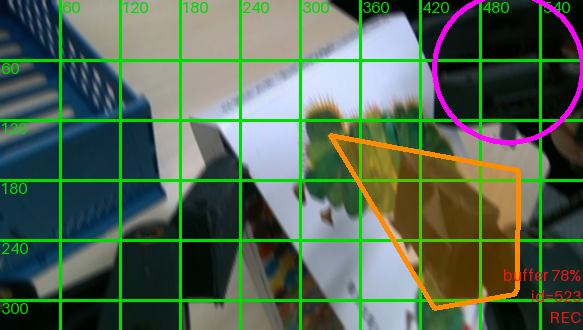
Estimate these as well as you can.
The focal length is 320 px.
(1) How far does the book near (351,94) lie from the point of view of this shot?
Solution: ~11.8 centimeters
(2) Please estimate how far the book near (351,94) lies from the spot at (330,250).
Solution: ~5.6 centimeters
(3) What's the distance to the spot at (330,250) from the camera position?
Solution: ~9.7 centimeters
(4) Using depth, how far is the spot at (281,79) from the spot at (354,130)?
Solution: ~3.1 centimeters
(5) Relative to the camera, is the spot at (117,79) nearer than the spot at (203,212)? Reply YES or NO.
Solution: NO
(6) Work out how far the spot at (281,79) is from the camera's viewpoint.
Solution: ~10.2 centimeters
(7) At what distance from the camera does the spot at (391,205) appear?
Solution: ~12.1 centimeters
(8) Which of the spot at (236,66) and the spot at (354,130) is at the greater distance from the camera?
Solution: the spot at (236,66)
